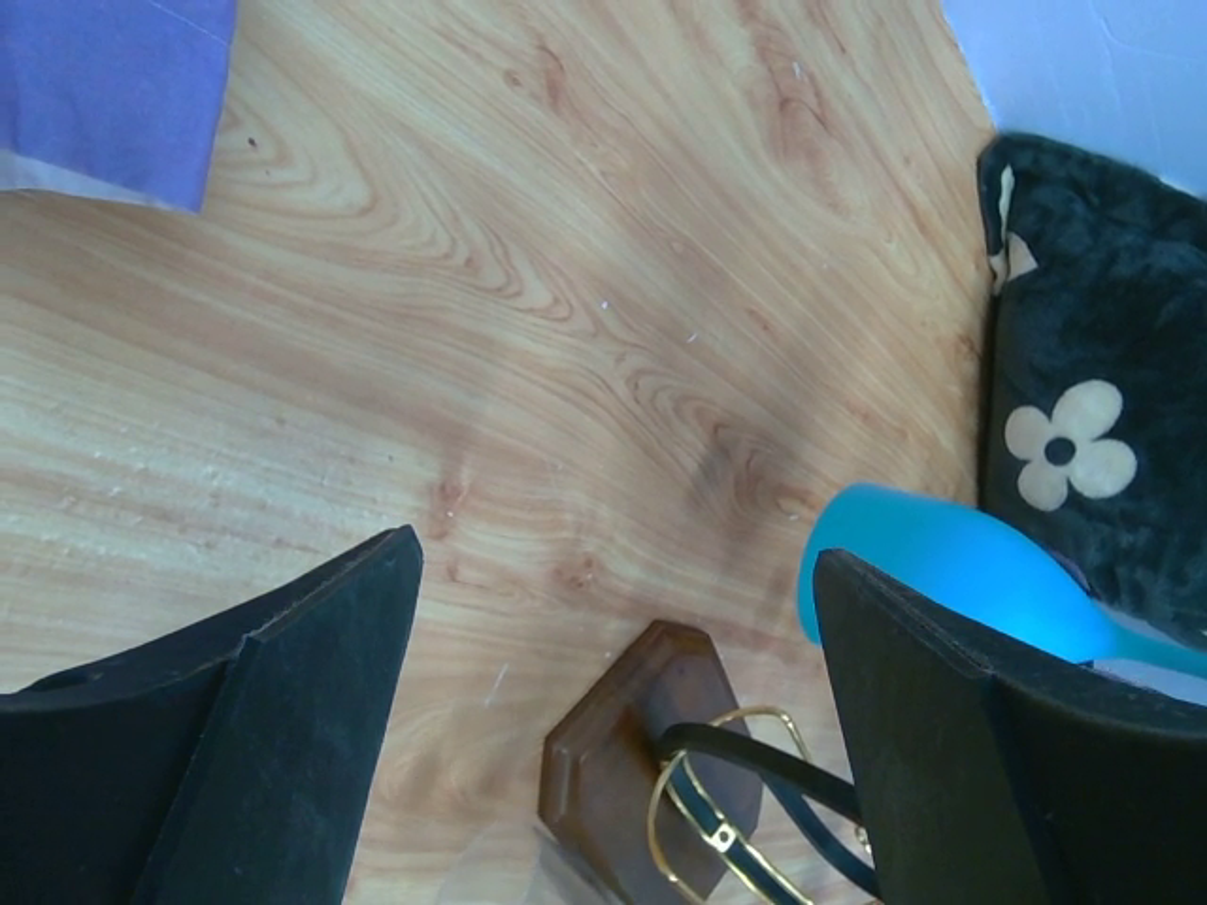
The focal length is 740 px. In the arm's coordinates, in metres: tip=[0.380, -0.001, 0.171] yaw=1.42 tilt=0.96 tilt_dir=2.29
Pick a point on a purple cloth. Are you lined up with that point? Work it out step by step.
Purple cloth: at (110, 83)
Where the gripper would land if lowered vertically: (314, 440)
Offset right in the picture ~ -0.058 m
Offset up in the picture ~ 0.102 m
Picture right, in the arm's axes = (cos(yaw), sin(yaw)) = (cos(1.42), sin(1.42)) = (0.150, 0.989)
Picture up, in the arm's axes = (-sin(yaw), cos(yaw)) = (-0.989, 0.150)
Move = offset right * picture right + offset up * picture up = -0.058 * (0.150, 0.989) + 0.102 * (-0.989, 0.150) = (-0.110, -0.042) m
New position = tip + move = (0.380, -0.001) + (-0.110, -0.042) = (0.270, -0.043) m
Length of the move = sqrt((-0.110)**2 + (-0.042)**2) = 0.118 m
Lined up (within 0.02 m)? 0.118 >= 0.02, so no
